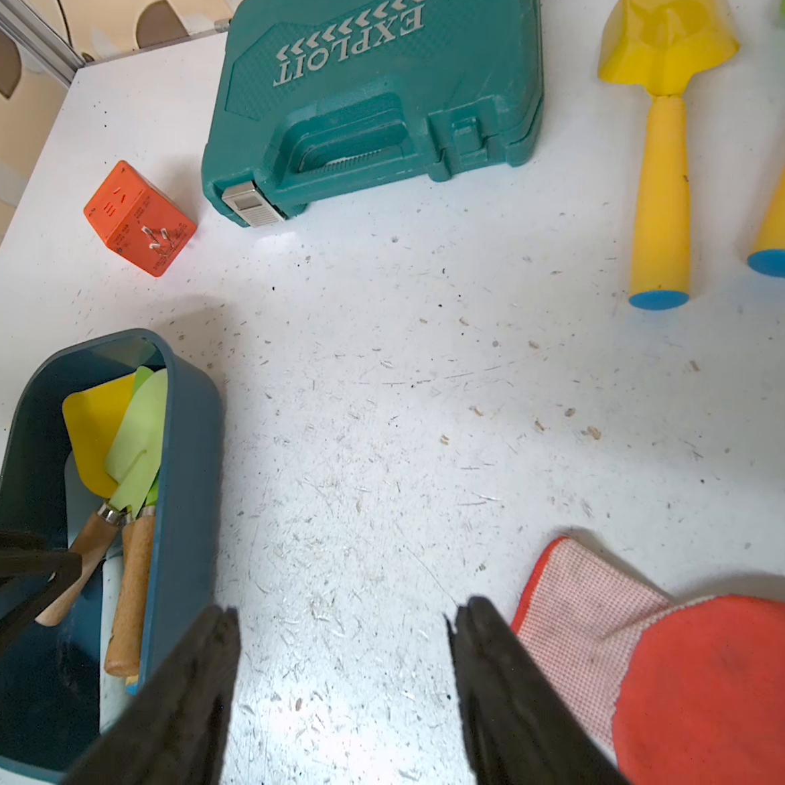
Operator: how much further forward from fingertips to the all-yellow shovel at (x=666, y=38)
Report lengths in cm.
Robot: 23
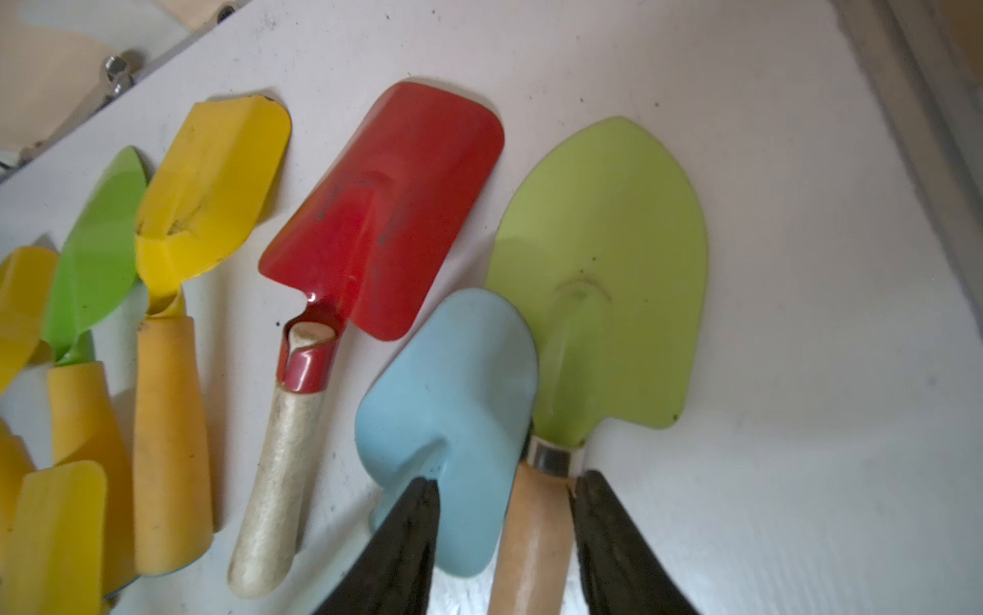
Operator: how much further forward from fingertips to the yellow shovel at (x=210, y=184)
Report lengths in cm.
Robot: 9
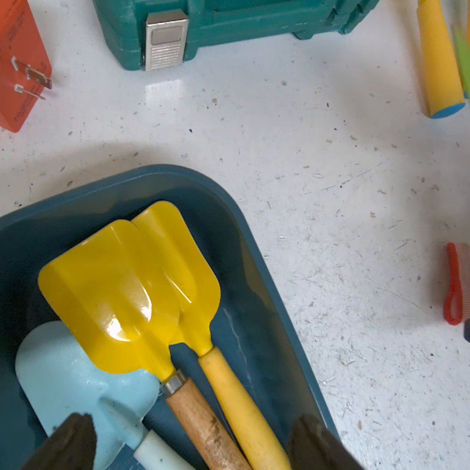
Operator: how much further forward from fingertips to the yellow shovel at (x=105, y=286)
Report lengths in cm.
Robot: 10
